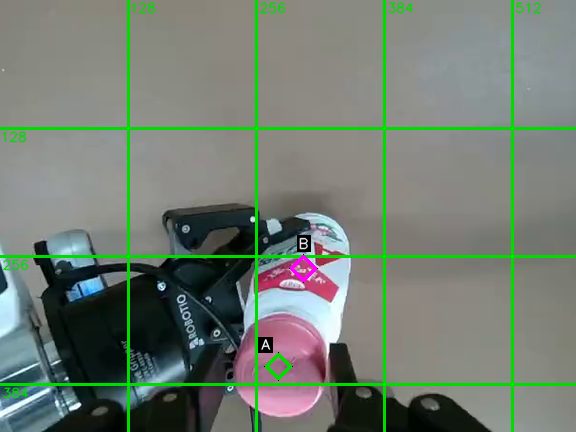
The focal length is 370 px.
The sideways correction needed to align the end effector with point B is 11mm right.
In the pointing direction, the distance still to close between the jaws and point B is 51mm.
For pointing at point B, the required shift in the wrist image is up.
